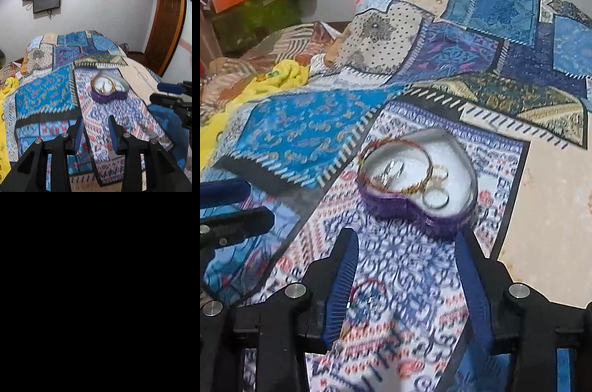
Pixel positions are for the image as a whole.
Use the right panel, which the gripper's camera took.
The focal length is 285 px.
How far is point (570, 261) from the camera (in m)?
0.20
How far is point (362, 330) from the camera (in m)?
0.17
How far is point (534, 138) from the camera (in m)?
0.29
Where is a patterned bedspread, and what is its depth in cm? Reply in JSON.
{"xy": [550, 184], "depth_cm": 25.8}
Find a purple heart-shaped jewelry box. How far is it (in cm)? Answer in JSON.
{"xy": [419, 210], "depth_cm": 21.4}
